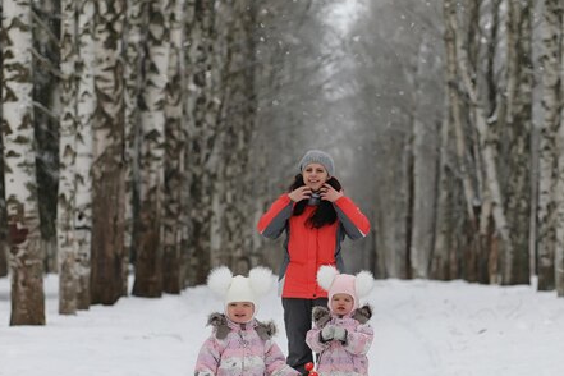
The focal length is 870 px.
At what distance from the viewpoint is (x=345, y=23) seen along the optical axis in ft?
177

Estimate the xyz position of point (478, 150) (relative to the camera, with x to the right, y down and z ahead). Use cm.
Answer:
(523, -100, 2316)

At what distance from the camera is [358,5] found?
48177 mm

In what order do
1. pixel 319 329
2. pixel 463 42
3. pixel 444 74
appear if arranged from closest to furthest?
pixel 319 329
pixel 463 42
pixel 444 74

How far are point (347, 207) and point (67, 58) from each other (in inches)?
301

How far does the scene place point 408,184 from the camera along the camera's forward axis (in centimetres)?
3533

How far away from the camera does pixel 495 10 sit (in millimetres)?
26121

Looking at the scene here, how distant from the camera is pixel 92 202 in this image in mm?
15312

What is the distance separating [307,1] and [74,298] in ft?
65.5

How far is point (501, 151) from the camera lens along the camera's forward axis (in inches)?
1087

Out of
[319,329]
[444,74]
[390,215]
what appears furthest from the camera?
[390,215]

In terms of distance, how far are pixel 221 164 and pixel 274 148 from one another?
1702 centimetres

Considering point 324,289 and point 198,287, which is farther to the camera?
point 198,287

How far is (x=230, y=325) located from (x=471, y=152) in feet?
74.3

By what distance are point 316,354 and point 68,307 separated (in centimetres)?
656

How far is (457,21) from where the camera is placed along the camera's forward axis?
71.1ft

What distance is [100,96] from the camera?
600 inches

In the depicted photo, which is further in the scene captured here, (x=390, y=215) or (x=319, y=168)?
(x=390, y=215)

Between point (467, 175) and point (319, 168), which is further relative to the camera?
point (467, 175)

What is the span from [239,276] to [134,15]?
45.4 feet

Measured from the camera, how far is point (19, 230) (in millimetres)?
10417

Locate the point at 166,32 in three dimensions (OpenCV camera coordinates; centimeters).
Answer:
(-221, -298, 1684)

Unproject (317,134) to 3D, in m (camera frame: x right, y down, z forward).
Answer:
(2.19, -3.24, 53.33)
